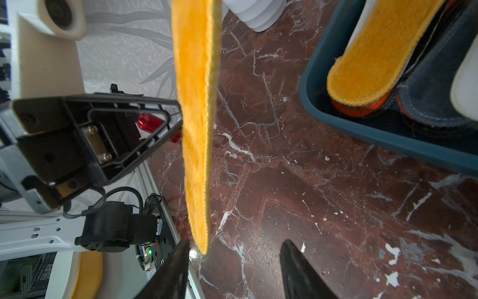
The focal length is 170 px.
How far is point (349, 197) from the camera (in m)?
0.199
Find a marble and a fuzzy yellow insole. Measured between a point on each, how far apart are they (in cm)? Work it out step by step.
Marble: pixel (377, 213), depth ≈ 18.0 cm
Fuzzy yellow insole: pixel (364, 74), depth ≈ 16.9 cm
Difference across the image ≈ 13.6 cm
Depth difference = 18.0 - 16.9 = 1.1 cm
Total distance = √(difference across the image² + depth difference²) = √(13.6² + 1.1²) = 13.6 cm
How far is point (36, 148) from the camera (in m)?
0.104
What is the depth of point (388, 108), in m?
0.194
